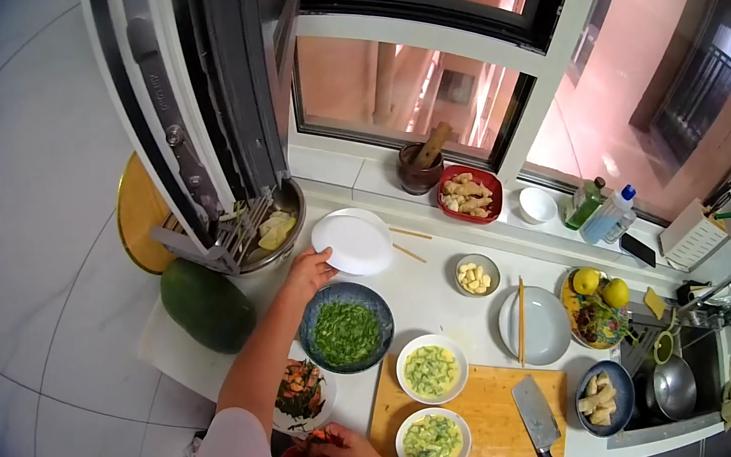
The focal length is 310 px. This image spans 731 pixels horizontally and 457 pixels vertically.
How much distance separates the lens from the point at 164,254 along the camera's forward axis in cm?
59.2

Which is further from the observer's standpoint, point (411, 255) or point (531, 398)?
point (411, 255)

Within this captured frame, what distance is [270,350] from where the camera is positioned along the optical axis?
0.432 meters

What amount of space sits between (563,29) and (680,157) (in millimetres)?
1469

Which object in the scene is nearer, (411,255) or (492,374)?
(492,374)

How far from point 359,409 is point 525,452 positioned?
0.380 meters

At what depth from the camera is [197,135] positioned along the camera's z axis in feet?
0.502

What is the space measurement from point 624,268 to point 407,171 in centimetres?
72.1

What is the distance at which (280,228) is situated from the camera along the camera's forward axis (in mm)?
720

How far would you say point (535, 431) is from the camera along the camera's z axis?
49.3 centimetres

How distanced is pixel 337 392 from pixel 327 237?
1.096 feet

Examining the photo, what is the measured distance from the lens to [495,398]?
55.0 cm

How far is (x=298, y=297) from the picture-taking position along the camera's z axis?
54.0 cm

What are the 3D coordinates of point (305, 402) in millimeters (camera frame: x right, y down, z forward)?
(-137, 360, 564)

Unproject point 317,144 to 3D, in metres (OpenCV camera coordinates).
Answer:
(-0.146, -0.247, 0.891)

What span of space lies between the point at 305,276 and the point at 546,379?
59.8 centimetres

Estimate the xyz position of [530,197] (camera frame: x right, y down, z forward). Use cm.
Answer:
(43.2, -8.4, 72.5)

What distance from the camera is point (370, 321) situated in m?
0.648

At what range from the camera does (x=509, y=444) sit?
1.593 ft

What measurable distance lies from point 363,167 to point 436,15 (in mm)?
456
